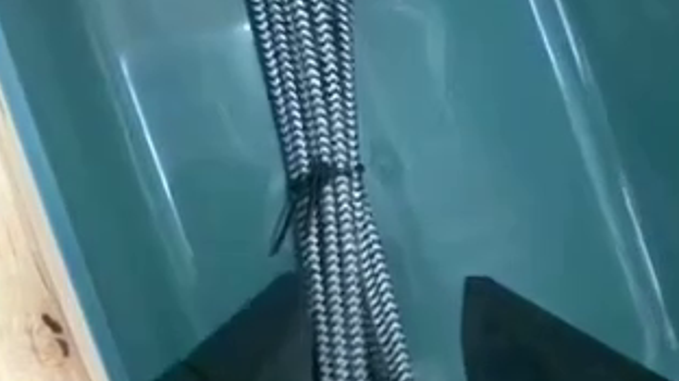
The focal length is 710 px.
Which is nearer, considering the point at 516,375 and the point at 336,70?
the point at 516,375

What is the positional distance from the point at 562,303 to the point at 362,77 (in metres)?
0.074

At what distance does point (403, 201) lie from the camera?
17.0 cm

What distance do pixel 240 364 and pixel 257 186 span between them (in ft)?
0.304

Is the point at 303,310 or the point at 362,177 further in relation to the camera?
the point at 362,177

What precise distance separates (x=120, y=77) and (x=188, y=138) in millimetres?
20

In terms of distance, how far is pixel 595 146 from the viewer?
0.173m

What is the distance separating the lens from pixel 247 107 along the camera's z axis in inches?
6.41

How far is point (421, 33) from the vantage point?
175 millimetres

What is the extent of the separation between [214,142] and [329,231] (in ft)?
0.110

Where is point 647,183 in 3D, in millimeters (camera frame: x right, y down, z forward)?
(70, -2, 163)

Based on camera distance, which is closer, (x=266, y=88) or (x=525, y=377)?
(x=525, y=377)

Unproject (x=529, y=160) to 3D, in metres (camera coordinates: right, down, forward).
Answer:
(0.047, -0.008, 0.177)

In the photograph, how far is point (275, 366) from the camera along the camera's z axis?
0.074m

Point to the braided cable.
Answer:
[331, 310]

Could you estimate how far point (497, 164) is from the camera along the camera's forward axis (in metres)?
0.176

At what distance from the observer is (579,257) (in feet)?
0.577

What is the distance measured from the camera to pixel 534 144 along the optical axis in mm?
176

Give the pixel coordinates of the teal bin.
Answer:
(669,46)
